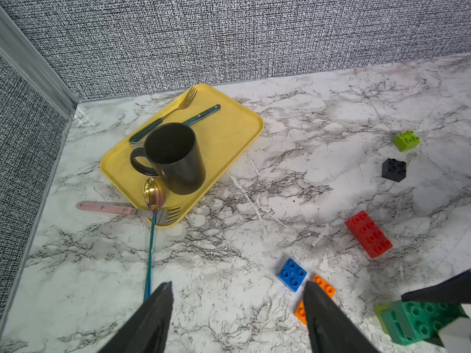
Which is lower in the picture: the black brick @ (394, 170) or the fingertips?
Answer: In the picture, the fingertips appear lower than the black brick @ (394, 170).
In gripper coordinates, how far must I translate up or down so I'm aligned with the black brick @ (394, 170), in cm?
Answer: It's 6.1cm down in the gripper's frame.
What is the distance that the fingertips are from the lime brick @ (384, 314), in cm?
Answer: 26.9cm from the fingertips.
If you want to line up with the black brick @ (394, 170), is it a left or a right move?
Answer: My answer: right.
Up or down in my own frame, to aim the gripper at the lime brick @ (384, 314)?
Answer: Move the gripper down.
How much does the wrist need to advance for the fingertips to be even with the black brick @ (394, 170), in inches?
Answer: Estimated 10.4in.
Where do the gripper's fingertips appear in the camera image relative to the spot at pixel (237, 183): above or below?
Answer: In the camera image, the gripper's fingertips are below the spot at pixel (237, 183).
